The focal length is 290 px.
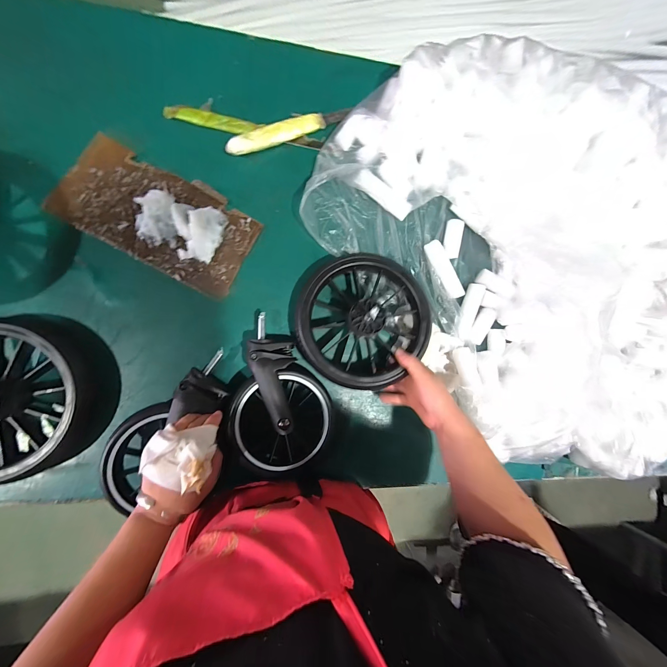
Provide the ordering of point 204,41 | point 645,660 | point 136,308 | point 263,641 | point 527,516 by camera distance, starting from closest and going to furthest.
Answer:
1. point 263,641
2. point 527,516
3. point 136,308
4. point 204,41
5. point 645,660

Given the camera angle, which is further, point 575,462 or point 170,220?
point 575,462

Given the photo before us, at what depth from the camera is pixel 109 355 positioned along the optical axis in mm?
454

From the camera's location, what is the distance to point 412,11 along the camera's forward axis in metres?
1.09

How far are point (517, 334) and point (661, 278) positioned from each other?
1.047 ft

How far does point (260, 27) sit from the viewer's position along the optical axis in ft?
3.65

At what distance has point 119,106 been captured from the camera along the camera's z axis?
50.2cm

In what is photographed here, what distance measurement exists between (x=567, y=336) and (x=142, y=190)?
75.0cm

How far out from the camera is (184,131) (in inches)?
19.43

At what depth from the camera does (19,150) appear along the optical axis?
447mm

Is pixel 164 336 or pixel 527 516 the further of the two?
pixel 164 336

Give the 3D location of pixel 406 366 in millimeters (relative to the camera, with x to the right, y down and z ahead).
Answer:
(116, 52, 456)

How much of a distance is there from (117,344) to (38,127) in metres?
0.37

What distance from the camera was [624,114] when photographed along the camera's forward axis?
1.610 ft

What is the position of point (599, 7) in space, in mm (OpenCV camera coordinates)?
(865, -1060, 931)

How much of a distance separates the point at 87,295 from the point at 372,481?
0.57 metres

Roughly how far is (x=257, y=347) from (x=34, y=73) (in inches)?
22.42

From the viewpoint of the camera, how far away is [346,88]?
0.58m

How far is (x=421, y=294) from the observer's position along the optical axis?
0.49 metres

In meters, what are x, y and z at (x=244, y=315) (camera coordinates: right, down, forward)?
(-0.155, -0.030, 0.496)

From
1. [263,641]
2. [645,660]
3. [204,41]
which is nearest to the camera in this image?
[263,641]

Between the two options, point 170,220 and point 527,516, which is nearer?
point 527,516

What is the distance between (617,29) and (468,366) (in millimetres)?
1331
